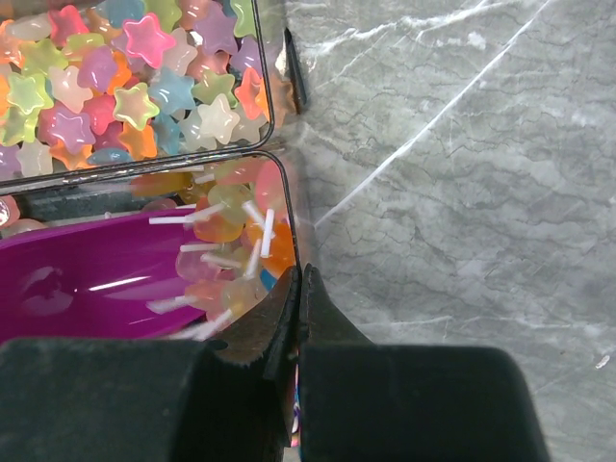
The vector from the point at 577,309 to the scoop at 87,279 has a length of 24.0 cm.
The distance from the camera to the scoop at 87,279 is 17.3 cm.
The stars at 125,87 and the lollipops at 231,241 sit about 8.5 cm from each other.
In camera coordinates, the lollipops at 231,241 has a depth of 17.0 cm.
